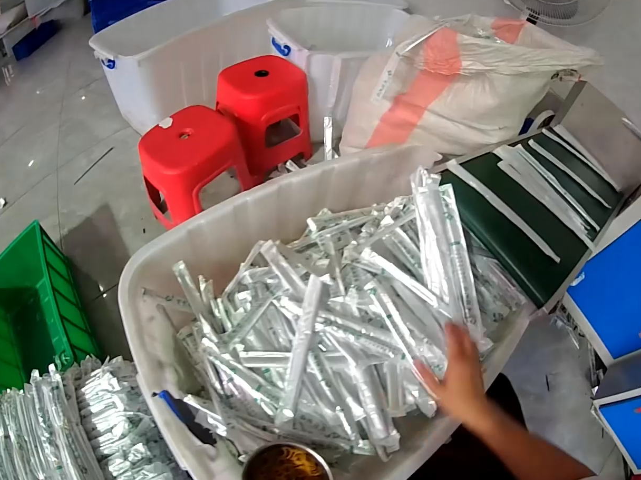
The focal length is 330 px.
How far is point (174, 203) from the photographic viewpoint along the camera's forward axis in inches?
31.49

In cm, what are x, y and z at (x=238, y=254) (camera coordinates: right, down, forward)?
(-17.4, 2.8, 67.2)

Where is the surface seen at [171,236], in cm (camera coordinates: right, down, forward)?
(-25.4, -0.9, 50.9)

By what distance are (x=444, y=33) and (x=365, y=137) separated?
457 millimetres

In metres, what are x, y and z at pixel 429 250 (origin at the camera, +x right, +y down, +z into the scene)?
(0.197, 0.017, 0.567)

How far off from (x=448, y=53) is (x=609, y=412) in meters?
1.101

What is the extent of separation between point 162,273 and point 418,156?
0.596m

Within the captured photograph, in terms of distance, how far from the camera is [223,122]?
0.835 meters

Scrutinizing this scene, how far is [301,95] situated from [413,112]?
391 millimetres

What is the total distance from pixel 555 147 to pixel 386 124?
508mm

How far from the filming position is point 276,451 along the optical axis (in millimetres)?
430

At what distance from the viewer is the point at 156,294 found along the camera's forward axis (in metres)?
0.512

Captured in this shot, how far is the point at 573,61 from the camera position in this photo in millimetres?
407

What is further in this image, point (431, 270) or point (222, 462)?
point (431, 270)

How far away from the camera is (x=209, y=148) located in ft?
2.529

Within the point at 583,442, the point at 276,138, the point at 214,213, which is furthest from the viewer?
the point at 276,138

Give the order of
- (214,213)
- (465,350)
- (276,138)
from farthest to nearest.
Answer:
(276,138)
(214,213)
(465,350)

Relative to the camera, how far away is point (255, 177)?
1.106m

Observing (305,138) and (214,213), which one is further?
(305,138)

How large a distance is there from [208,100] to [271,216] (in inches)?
32.51

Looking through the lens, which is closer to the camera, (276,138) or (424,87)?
(424,87)

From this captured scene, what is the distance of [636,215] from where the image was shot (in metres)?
0.530

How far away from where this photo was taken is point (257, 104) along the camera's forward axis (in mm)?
895
